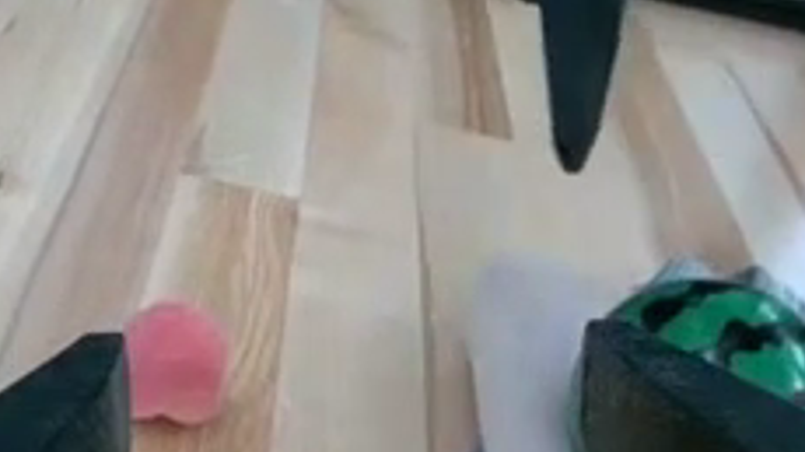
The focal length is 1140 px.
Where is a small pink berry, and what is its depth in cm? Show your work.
Pixel: (176, 369)
Opposite edges: (175, 299), (175, 425)
Size in the image = 425 − 299 = 126 px
Real size ≈ 3.3 cm
Depth = focal length × real size ÷ size in the image = 1140 × 3.3 ÷ 126 = 29.9 cm
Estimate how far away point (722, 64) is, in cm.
60.9
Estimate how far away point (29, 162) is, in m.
0.396
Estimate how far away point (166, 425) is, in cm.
30.4
